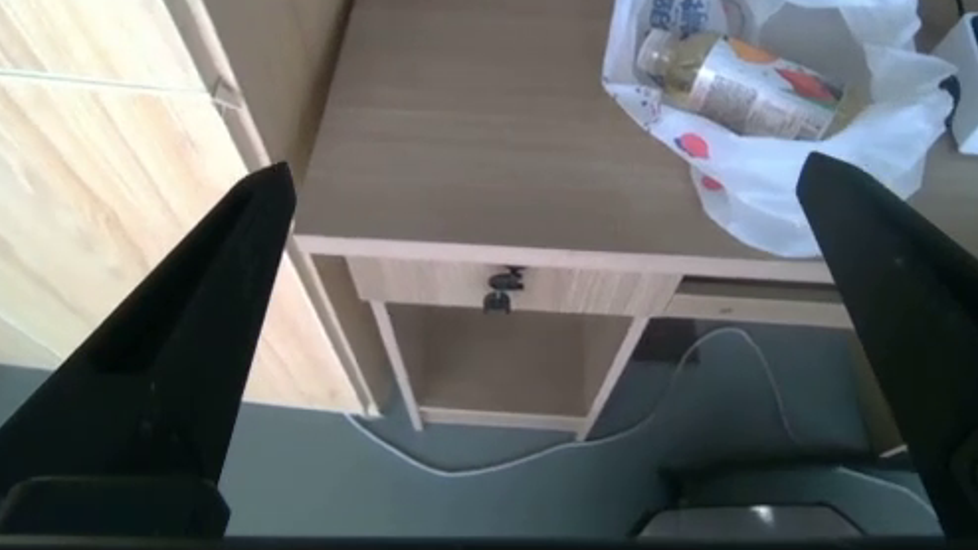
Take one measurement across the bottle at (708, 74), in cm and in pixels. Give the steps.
True size ≈ 16.1 cm
Endpoints: (643, 47), (829, 124)
Apparent size = √((829 - 643)² + (124 - 47)²) = 201 px
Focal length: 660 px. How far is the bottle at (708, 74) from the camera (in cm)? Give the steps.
Depth = focal length × true size / apparent size = 660 × 16.1 / 201 = 52.9 cm
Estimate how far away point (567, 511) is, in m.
1.05
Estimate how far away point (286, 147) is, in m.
0.56
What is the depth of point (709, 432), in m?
1.13
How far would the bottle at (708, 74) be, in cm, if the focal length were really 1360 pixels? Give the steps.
Depth = focal length × true size / apparent size = 1360 × 16.1 / 201 = 108.9 cm
